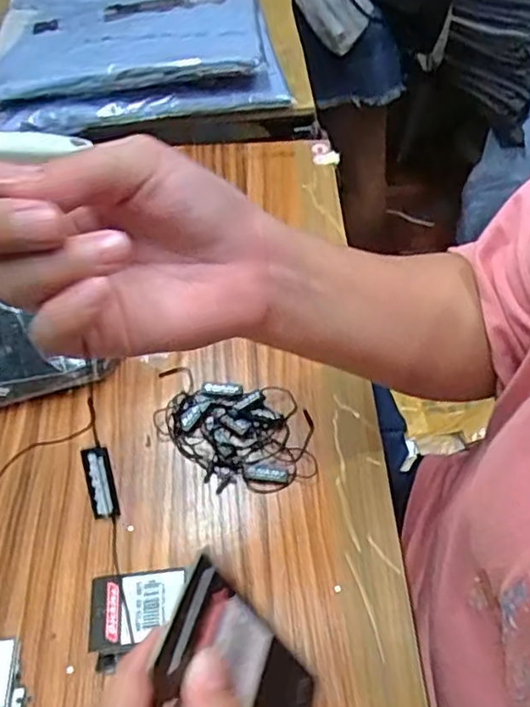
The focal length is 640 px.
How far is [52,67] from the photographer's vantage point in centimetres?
58.4

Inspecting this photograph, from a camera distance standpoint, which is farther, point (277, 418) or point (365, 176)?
point (365, 176)

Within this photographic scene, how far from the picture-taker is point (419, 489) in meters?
0.475

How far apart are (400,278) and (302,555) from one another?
0.545ft

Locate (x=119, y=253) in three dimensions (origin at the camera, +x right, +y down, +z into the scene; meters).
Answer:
(-0.045, -0.030, 0.199)

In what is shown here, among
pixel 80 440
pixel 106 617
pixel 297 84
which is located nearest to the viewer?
pixel 106 617

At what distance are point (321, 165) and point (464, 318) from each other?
0.929ft

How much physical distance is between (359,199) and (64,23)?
2.613 feet

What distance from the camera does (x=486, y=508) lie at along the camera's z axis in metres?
0.285

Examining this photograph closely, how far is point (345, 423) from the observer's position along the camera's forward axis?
419 millimetres

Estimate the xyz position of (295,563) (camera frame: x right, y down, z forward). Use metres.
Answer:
(0.018, 0.121, 0.363)

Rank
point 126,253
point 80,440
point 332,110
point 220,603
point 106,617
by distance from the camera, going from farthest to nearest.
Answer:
point 332,110
point 80,440
point 106,617
point 220,603
point 126,253

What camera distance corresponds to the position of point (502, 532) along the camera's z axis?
0.269 metres

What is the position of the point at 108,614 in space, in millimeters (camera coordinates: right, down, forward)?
(-81, 134, 325)

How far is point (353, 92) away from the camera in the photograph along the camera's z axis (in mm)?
1108

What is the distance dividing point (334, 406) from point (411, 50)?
3.004ft

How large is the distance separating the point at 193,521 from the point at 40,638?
10.3 cm

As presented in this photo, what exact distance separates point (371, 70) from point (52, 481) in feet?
3.107

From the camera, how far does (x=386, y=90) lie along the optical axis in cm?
113.5

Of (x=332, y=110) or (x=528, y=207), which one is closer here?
(x=528, y=207)

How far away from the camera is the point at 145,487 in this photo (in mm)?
396

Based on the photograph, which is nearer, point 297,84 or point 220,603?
point 220,603

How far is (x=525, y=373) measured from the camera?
0.326 m
